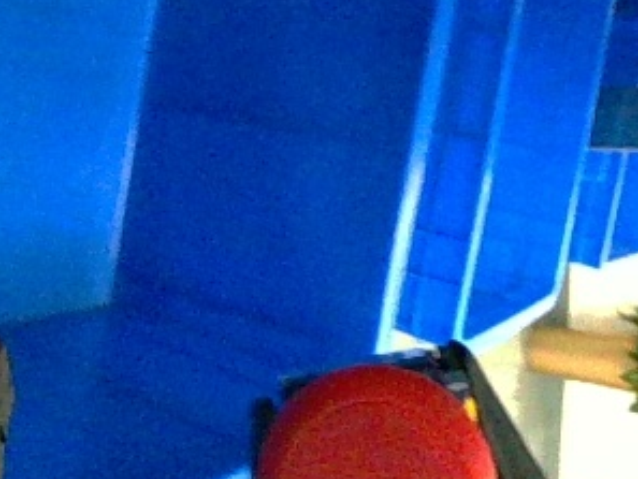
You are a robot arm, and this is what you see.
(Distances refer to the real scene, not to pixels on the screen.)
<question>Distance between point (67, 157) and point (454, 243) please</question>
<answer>9.6 inches</answer>
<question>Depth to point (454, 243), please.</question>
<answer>21.1 inches</answer>
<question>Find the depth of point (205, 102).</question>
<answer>16.9 inches</answer>
